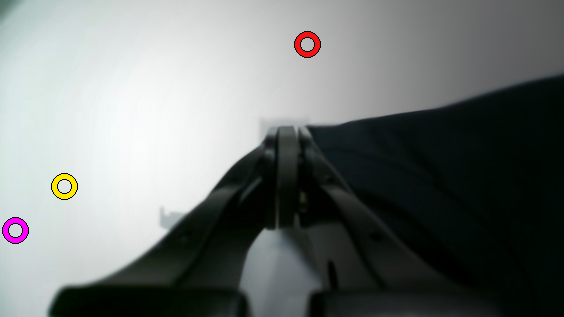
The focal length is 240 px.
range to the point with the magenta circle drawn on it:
216 millimetres
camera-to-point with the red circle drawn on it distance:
228 millimetres
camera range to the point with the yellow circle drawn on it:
220 millimetres
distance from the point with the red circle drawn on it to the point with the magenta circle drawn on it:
323 millimetres
